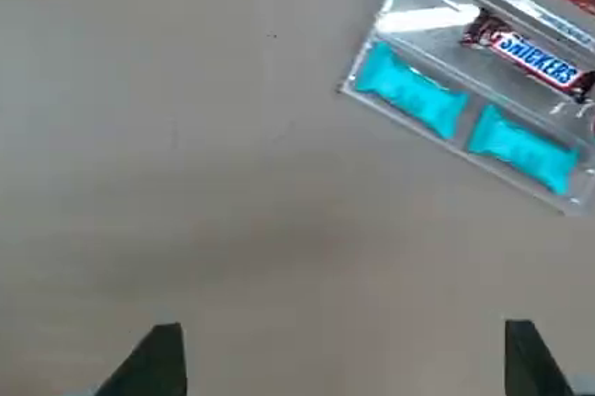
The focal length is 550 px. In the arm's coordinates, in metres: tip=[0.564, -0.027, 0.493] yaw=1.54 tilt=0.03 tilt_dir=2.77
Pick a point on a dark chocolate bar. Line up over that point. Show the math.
Dark chocolate bar: pixel (532, 56)
Going straight down, the gripper lands at: (369, 142)
Gap right in the image ≈ 0.163 m
Gap up in the image ≈ 0.095 m
Image right, in the arm's axes = (cos(yaw), sin(yaw)) = (cos(1.54), sin(1.54)) = (0.031, 1.000)
Image up, in the arm's axes = (-sin(yaw), cos(yaw)) = (-1.000, 0.031)
Move = gap right · image right + gap up · image up = 0.163 · (0.031, 1.000) + 0.095 · (-1.000, 0.031) = (-0.090, 0.166) m
Target = tip + move = (0.564, -0.027) + (-0.090, 0.166) = (0.474, 0.139) m
Length of the move = √((-0.090)² + 0.166²) = 0.189 m
Already lined up (within 0.02 m)? 0.189 ≥ 0.02, so no
